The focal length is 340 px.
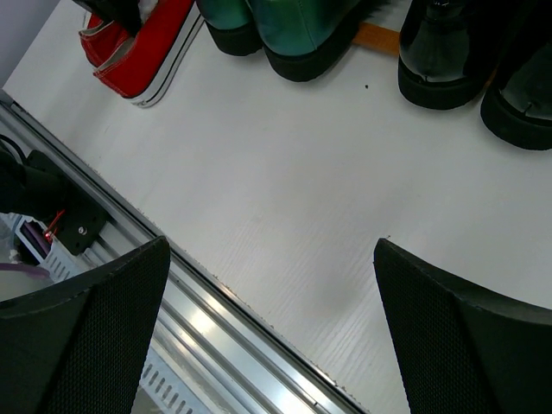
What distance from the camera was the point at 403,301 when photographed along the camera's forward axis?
0.383ft

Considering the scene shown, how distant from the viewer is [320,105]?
1.194 ft

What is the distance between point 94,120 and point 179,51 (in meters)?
0.166

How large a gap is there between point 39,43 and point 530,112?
0.735 meters

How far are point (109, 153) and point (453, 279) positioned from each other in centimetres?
47.4

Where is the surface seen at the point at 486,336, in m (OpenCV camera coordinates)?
(0.045, 0.028, 0.071)

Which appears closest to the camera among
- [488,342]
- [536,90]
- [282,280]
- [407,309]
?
[488,342]

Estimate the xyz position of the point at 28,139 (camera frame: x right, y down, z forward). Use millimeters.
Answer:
(-403, -110, 544)

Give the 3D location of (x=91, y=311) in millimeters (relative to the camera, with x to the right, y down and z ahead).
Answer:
(-48, 27, 88)

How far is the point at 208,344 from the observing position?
13.86 inches

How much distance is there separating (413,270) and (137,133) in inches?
17.07

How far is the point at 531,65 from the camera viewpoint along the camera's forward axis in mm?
203

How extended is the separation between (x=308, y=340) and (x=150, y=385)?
0.615 ft

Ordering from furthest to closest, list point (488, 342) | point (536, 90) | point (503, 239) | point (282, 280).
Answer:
1. point (282, 280)
2. point (503, 239)
3. point (536, 90)
4. point (488, 342)

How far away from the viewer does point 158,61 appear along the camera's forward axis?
431 millimetres

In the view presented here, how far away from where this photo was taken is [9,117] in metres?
0.577

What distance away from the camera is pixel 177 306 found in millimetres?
375

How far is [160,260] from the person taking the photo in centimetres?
13.9

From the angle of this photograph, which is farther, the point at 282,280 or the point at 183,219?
the point at 183,219

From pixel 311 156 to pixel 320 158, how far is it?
11 millimetres

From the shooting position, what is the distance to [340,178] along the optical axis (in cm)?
33.8

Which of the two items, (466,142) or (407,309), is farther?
(466,142)

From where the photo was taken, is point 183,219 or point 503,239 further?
point 183,219
